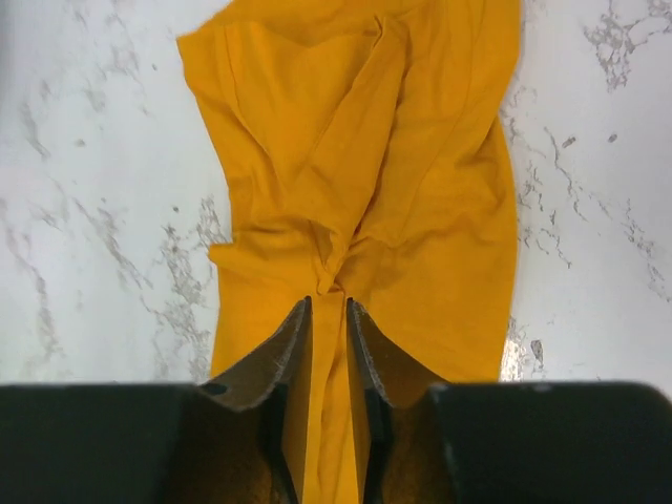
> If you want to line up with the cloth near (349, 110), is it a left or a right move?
Going by the photo, right.
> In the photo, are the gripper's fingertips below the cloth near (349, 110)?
Yes.
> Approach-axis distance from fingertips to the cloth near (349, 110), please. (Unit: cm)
18.6 centimetres along the approach axis.
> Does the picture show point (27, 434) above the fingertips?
No.
